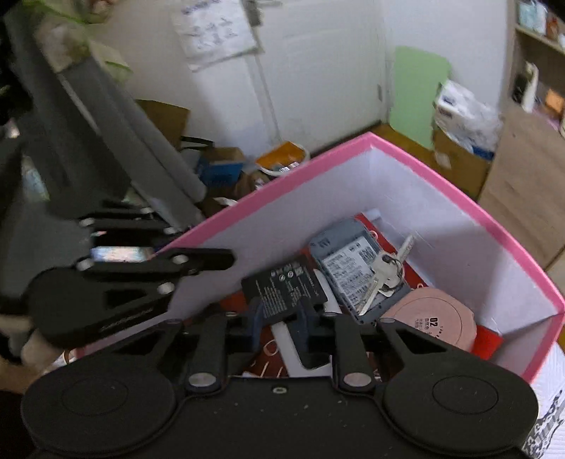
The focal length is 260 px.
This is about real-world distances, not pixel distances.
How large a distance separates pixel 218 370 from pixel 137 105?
0.826 m

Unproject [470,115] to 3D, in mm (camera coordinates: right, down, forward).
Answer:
(822, -565, 797)

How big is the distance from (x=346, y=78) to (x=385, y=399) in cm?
156.7

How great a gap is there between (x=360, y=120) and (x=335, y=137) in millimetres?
225

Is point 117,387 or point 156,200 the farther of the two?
point 156,200

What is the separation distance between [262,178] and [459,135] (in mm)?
991

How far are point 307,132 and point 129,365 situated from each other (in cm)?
146.0

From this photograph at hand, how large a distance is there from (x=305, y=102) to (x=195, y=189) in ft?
2.545

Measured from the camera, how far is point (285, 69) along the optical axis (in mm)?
1042

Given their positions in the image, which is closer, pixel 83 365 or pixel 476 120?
pixel 83 365

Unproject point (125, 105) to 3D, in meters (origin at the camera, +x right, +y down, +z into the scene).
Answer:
(-0.441, -0.408, 0.579)

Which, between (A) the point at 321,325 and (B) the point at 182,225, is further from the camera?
(B) the point at 182,225

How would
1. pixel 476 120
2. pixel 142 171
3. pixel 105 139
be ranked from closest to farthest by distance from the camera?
pixel 105 139 < pixel 142 171 < pixel 476 120

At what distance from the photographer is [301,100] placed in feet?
3.924

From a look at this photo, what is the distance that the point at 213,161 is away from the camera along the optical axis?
105.3 cm

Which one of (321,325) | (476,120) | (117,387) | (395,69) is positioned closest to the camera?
(117,387)

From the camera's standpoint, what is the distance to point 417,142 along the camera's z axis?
53.61 inches

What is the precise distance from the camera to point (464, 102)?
0.807 metres

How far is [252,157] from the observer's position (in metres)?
1.278

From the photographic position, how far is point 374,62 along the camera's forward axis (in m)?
1.206

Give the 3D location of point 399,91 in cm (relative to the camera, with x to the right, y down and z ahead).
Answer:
(72.9, -94.6, 127.3)

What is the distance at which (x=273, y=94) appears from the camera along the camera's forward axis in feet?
3.619

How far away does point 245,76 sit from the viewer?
980mm
